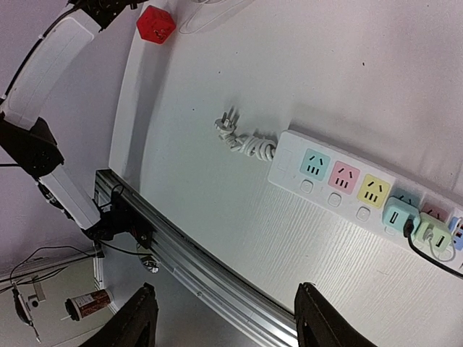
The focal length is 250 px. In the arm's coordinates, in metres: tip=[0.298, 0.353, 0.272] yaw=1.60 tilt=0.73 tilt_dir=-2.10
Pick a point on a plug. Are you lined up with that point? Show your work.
Plug: at (398, 212)
Where the gripper would land if lowered straight down: (343, 198)
Error right in the image ≈ 0.070 m
Error up in the image ≈ -0.002 m
Image right, in the arm's axes = (cos(yaw), sin(yaw)) = (cos(1.60), sin(1.60)) = (-0.029, 1.000)
Image up, in the arm's axes = (-sin(yaw), cos(yaw)) = (-1.000, -0.029)
Move = error right × image right + error up × image up = 0.070 × (-0.029, 1.000) + (-0.002) × (-1.000, -0.029) = (0.000, 0.070) m
Goal = tip + move = (0.298, 0.353) + (0.000, 0.070) = (0.298, 0.423) m
Distance to move = √(0.000² + 0.070²) = 0.070 m
Lined up (within 0.02 m)? 0.070 ≥ 0.02, so no
